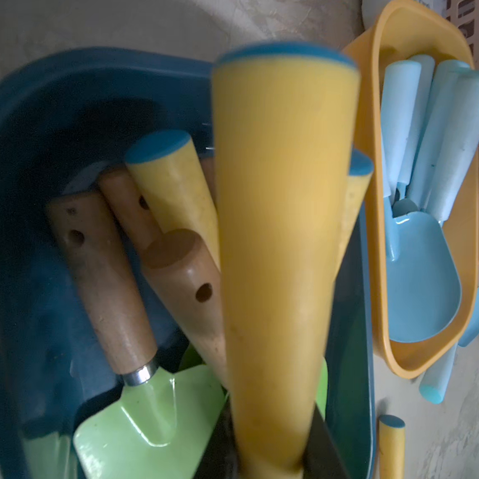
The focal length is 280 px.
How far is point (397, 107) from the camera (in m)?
0.216
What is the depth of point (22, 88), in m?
0.074
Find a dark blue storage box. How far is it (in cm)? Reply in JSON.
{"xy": [98, 97], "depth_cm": 9.6}
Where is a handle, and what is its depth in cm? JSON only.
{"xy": [81, 219], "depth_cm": 11.3}
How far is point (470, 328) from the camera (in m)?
0.414
